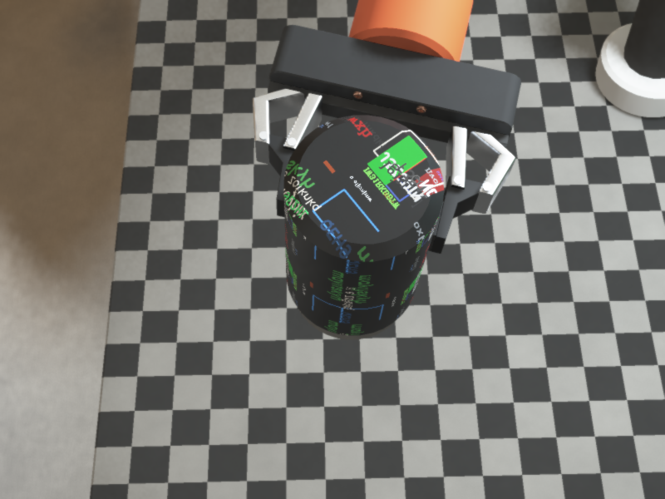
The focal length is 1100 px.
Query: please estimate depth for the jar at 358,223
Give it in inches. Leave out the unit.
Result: 19.2
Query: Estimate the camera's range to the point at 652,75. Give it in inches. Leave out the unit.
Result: 39.7
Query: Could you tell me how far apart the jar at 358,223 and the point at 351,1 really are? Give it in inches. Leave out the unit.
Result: 26.6
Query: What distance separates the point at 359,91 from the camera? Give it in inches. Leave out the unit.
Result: 22.5
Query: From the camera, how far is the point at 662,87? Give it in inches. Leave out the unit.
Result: 39.7
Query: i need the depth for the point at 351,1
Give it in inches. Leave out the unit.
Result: 44.0
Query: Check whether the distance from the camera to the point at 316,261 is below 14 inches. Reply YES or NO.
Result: NO
